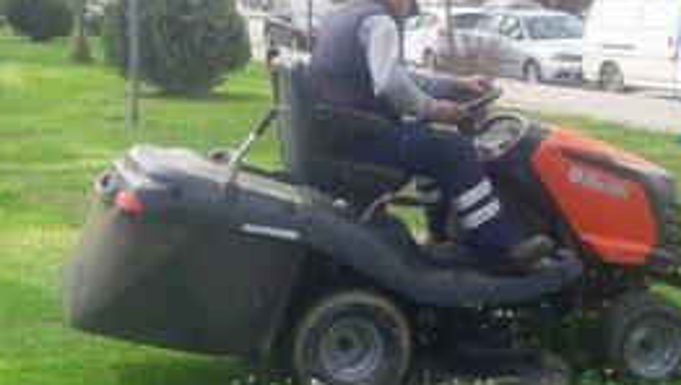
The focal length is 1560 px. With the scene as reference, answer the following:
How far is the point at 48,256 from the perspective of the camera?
953cm

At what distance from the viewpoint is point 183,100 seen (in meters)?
21.5

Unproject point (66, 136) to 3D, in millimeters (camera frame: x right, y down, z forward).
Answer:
(-2940, -599, 16596)

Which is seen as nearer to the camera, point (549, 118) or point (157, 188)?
point (157, 188)

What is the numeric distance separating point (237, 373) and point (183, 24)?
15601 mm

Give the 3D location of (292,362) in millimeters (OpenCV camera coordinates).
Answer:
(-188, 663, 6073)

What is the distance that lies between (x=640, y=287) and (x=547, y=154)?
715 mm

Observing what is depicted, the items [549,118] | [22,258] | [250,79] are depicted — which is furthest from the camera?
[250,79]

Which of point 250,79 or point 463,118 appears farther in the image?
point 250,79

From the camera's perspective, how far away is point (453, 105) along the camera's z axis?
242 inches

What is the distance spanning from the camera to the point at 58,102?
2097 cm

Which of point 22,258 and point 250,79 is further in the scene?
point 250,79

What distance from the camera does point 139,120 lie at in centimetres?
1802

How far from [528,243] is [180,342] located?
1.40 meters

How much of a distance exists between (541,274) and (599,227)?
12.5 inches

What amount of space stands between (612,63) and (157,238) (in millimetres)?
22108

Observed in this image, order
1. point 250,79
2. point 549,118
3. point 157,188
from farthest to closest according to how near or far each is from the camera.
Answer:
point 250,79 > point 549,118 > point 157,188

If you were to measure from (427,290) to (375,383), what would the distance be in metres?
0.41

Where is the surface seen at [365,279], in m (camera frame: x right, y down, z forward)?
(0.10, 0.34, 6.15)

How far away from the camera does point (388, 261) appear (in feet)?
19.5

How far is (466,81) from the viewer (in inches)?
252

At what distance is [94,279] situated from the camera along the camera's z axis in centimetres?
583

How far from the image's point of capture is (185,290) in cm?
581
